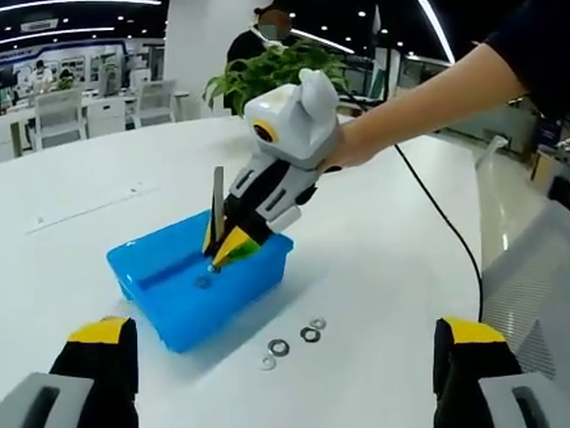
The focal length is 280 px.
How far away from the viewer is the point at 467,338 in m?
0.08

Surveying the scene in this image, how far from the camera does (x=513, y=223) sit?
2469 millimetres

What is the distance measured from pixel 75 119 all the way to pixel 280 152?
96.82 inches

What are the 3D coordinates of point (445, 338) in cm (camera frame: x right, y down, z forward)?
(5.9, 4.7, 8.3)

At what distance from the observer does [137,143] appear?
78.8cm

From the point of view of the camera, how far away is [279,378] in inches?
7.98

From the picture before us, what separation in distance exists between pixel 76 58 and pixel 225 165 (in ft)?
18.82

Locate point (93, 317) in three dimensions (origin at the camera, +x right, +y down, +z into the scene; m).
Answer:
(-0.195, 0.109, 0.219)

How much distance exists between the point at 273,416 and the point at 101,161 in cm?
71.4

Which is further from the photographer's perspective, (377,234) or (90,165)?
(90,165)

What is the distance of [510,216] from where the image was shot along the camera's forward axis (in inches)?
102.76

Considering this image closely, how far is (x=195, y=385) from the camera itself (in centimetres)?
18.5

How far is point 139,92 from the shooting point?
91.70 inches

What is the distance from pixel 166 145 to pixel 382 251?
688mm

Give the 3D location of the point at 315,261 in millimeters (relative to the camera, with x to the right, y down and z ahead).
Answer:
(40, 62, 357)

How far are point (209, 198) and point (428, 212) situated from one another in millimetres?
439

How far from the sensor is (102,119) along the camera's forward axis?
2051 mm

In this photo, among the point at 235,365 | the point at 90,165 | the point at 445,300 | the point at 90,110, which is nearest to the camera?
the point at 235,365

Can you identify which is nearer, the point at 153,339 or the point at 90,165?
the point at 153,339

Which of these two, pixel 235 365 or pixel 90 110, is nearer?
pixel 235 365

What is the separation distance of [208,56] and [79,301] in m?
3.24

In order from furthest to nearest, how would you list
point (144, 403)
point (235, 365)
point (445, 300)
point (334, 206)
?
point (334, 206) > point (445, 300) > point (235, 365) > point (144, 403)

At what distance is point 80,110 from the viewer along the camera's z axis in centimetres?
177.1
